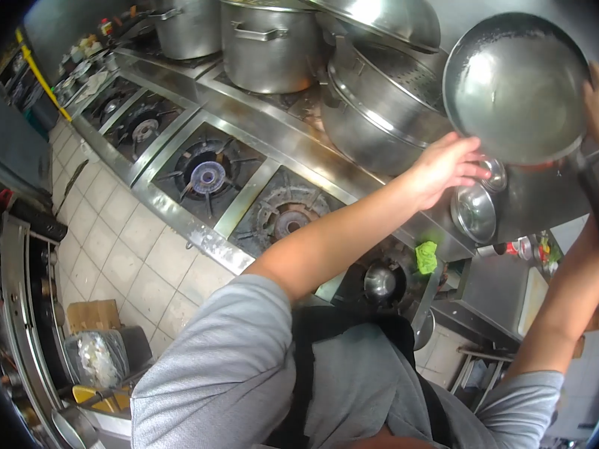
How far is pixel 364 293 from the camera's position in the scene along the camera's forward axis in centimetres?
72.0

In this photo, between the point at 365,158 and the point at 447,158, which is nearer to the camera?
the point at 447,158

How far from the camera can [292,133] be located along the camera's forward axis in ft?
2.316

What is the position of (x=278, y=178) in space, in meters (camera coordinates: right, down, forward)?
(-0.068, -0.150, 0.736)

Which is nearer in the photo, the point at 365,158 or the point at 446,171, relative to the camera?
the point at 446,171

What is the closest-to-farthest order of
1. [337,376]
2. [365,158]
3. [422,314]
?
1. [337,376]
2. [365,158]
3. [422,314]

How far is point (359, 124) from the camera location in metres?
0.453

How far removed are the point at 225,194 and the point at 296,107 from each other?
1.132ft

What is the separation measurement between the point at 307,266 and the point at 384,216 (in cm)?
11.3

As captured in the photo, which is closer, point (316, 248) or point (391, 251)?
point (316, 248)

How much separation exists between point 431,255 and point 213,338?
2.375ft

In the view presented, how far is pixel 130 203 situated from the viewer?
1.290 meters

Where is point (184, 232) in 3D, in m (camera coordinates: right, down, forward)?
(-0.358, 0.023, 0.651)

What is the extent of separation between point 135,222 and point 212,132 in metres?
1.008

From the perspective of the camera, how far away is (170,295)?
125.7 cm

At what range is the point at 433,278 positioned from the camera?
0.698 meters

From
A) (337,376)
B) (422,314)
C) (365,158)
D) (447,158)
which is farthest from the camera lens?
(422,314)

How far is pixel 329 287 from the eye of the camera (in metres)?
0.674

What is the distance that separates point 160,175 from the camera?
0.677 meters

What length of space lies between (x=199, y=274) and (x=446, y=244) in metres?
1.331

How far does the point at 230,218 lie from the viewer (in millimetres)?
674

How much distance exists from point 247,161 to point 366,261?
1.687 feet

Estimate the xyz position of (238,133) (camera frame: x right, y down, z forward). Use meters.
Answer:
(-0.226, -0.333, 0.779)
